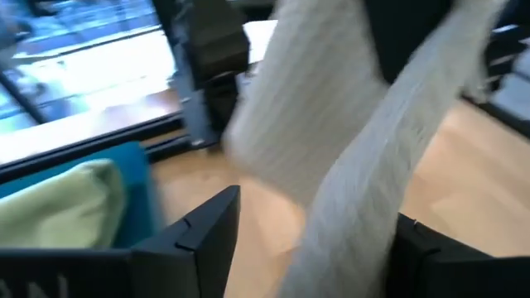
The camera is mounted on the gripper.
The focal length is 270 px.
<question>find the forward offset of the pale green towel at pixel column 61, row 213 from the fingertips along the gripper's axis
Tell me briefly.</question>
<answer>4.9 inches from the fingertips.</answer>
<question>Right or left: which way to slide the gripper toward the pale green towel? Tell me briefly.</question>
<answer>Left, that's it.</answer>
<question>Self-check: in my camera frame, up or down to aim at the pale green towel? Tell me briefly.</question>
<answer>I'd say down.</answer>
